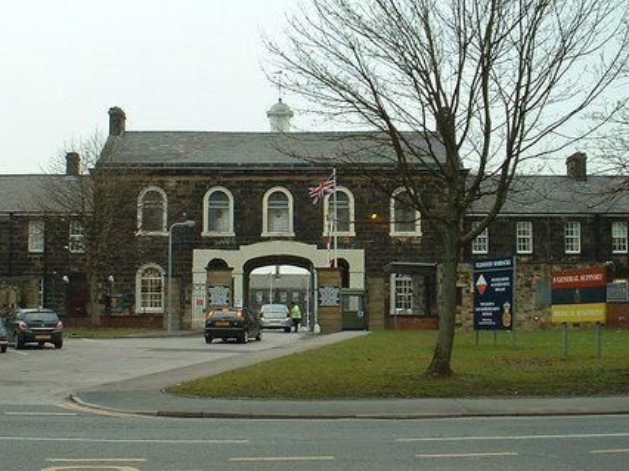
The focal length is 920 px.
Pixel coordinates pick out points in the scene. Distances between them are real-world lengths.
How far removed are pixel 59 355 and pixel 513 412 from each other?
2121cm

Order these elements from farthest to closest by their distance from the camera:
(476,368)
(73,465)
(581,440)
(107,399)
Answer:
(476,368) > (107,399) > (581,440) > (73,465)

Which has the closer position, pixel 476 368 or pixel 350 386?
pixel 350 386

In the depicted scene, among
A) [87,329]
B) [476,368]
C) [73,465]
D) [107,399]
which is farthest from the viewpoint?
[87,329]

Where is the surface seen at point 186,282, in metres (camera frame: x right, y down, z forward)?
(-8.15, 3.01, 58.48)

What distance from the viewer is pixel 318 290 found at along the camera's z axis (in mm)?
54150

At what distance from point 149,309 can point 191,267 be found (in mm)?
3817

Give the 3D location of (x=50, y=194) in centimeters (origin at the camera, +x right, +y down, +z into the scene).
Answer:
(-1723, -271, 5963)

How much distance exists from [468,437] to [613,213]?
53.9m

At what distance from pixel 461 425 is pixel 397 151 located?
7557 millimetres

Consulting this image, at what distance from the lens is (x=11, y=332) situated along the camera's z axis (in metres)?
40.4

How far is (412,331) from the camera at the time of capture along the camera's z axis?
173ft

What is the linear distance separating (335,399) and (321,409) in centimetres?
165

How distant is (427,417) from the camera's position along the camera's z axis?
15.9 m

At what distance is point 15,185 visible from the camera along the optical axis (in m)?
67.0

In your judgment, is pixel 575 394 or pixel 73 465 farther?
pixel 575 394

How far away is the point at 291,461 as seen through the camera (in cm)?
1080

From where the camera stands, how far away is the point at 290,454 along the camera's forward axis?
449 inches

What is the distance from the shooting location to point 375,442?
41.1ft

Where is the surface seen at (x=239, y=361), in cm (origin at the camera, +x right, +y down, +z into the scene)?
(-232, 390, 2849)

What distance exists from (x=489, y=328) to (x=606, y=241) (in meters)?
36.9

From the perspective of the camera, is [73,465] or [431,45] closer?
[73,465]

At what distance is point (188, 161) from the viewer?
5936 cm
